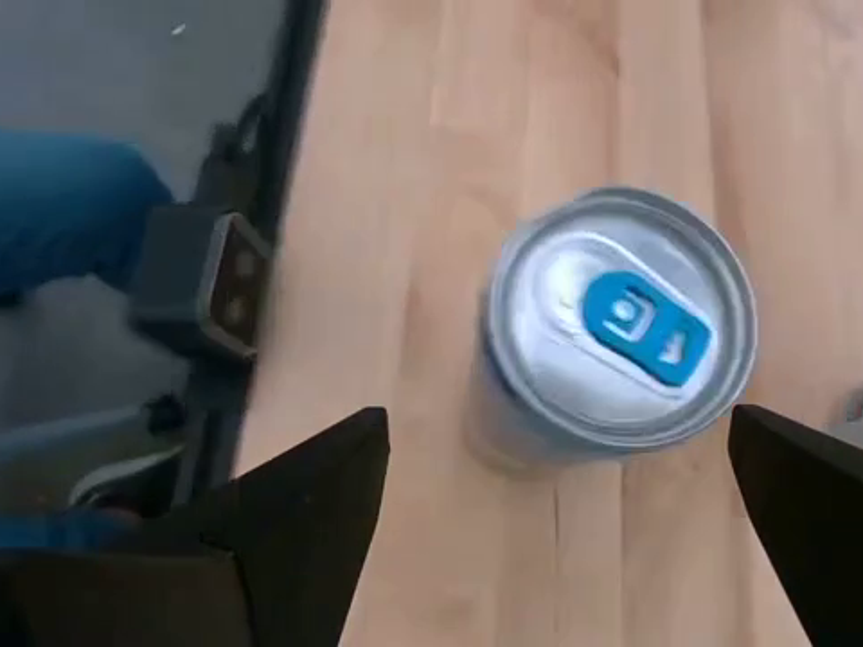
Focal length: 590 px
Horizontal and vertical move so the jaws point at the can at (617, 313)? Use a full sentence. Pointing the fingers straight at the can at (617, 313) calls for a shift of 8 millimeters to the right and 22 millimeters up.
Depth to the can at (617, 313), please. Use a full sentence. The range from the camera to the can at (617, 313) is 101 millimeters.
